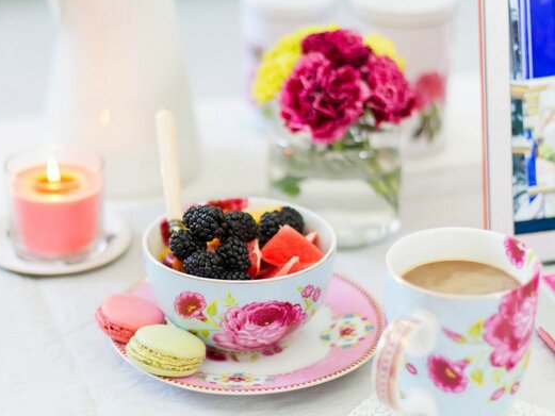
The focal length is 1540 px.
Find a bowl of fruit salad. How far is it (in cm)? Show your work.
Position in the image: (241, 270)
Edge pixels: (149, 277), (332, 264)
Size in the image = sqrt((332 - 149)**2 + (277 - 264)**2) = 183 px
True size ~ 11.7 cm
Depth = focal length * true size / size in the image = 1540 * 11.7 / 183 = 98.5 cm
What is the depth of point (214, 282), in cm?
95.4
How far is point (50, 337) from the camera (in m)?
1.033
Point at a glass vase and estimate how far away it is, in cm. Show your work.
Position in the image: (342, 180)
Edge pixels: (271, 149), (397, 204)
Size in the image = sqrt((397 - 271)**2 + (204 - 149)**2) = 137 px
True size ~ 10.5 cm
Depth = focal length * true size / size in the image = 1540 * 10.5 / 137 = 118.0 cm
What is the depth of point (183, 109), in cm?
123.6
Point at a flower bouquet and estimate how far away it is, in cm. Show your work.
Position in the image: (338, 126)
Edge pixels: (316, 28), (361, 243)
Size in the image = sqrt((361 - 316)**2 + (243 - 28)**2) = 220 px
True size ~ 16.4 cm
Depth = focal length * true size / size in the image = 1540 * 16.4 / 220 = 114.8 cm
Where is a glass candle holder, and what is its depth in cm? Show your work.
Position in the image: (55, 202)
Edge pixels: (53, 146), (58, 260)
Size in the image = sqrt((58 - 53)**2 + (260 - 146)**2) = 114 px
True size ~ 8.4 cm
Depth = focal length * true size / size in the image = 1540 * 8.4 / 114 = 113.5 cm
